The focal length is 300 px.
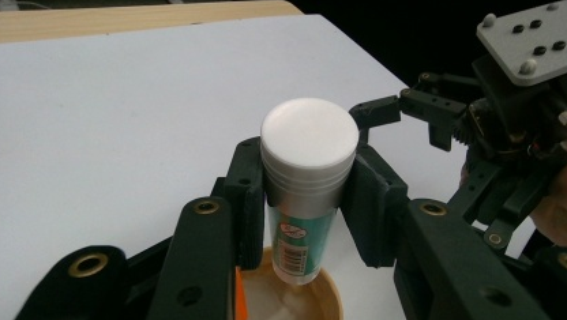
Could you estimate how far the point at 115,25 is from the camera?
1.341ft

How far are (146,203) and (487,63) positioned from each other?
26.1 cm

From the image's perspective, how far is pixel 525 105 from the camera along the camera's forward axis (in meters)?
0.154

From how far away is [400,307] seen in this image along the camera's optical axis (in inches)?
10.12

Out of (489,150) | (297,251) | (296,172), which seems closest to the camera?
(296,172)

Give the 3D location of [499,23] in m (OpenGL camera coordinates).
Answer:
(0.117, 0.074, -0.160)

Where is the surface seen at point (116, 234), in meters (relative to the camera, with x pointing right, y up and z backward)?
(-0.129, -0.058, -0.226)

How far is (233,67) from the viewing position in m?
0.400

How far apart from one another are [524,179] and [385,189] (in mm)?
135

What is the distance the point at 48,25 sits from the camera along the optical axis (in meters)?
0.371

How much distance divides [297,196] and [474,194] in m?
0.122

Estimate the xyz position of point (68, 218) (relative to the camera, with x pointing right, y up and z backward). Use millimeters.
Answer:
(-164, -45, -223)

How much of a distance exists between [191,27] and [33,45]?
0.190 metres

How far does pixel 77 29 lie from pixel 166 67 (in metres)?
0.140

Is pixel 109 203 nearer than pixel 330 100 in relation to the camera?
Yes

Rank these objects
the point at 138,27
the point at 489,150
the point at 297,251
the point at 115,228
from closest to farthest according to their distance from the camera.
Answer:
the point at 297,251 → the point at 489,150 → the point at 115,228 → the point at 138,27

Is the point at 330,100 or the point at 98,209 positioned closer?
the point at 98,209

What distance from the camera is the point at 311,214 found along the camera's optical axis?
96 mm

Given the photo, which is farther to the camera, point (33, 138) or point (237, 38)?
point (237, 38)

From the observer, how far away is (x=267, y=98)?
381 mm

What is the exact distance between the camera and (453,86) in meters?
0.222

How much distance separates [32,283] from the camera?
192 millimetres

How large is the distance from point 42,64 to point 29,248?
0.682 ft
